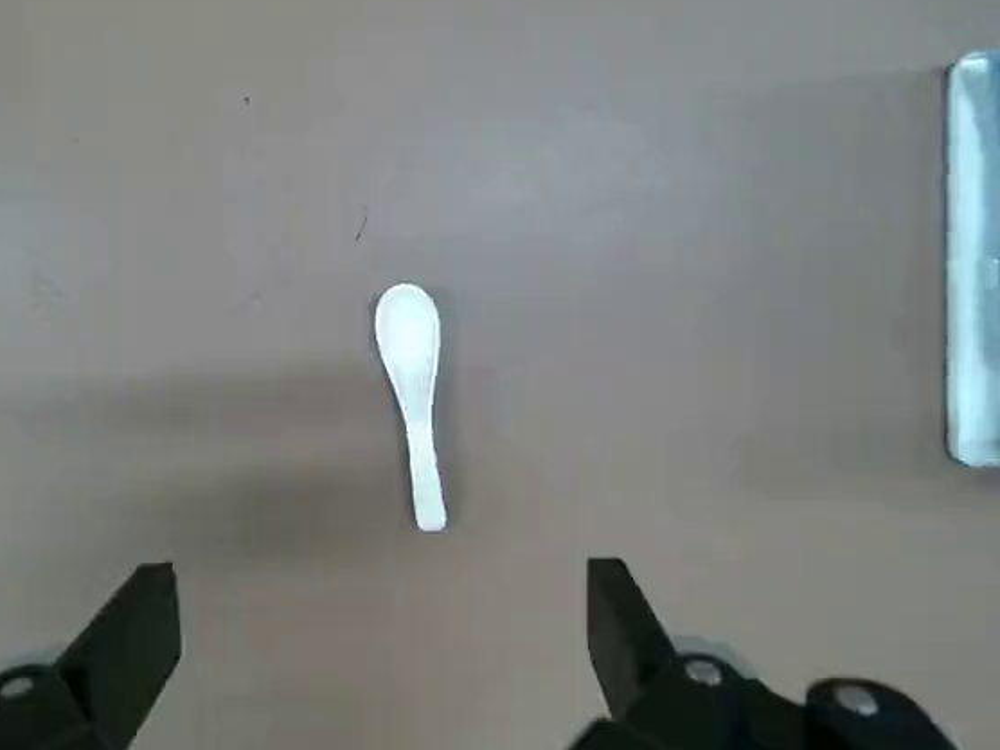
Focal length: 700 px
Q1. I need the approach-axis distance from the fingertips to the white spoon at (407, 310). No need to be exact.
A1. That'd be 24 centimeters.

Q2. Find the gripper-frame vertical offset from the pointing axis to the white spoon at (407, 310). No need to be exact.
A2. It's 3 centimeters up.

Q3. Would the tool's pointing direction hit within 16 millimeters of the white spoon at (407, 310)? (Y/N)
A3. N

